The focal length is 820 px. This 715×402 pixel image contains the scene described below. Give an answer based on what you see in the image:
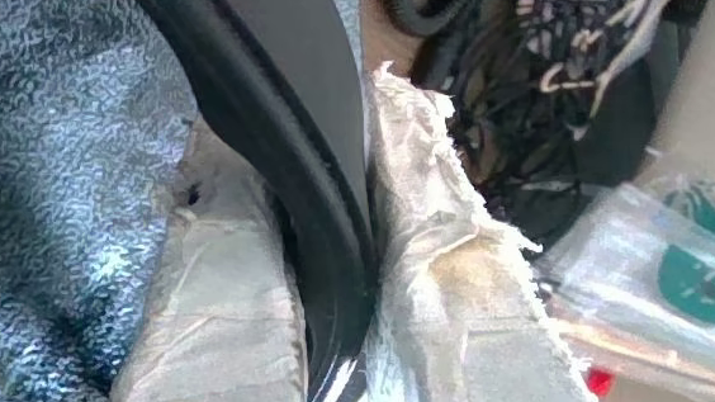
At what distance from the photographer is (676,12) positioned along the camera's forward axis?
1.03m

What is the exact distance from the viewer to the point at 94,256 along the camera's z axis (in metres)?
0.25

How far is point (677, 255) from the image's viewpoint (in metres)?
0.76

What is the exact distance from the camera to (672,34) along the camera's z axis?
1034 millimetres

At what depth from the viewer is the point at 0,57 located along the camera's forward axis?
19.6 centimetres

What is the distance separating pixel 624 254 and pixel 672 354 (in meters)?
0.09

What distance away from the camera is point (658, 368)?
2.484ft

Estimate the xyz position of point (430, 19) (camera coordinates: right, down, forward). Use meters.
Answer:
(0.061, -0.153, 0.694)

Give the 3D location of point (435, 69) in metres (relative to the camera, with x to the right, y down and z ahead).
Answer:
(0.068, -0.117, 0.732)

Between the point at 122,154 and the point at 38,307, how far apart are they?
2.03 inches

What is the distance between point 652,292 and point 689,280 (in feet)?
0.11

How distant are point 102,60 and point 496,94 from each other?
699 mm

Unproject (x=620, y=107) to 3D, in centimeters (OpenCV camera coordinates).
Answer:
(30.9, -11.4, 101.7)

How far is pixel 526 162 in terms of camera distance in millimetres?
964

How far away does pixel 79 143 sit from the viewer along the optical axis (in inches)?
9.02

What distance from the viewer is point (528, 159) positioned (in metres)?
0.96
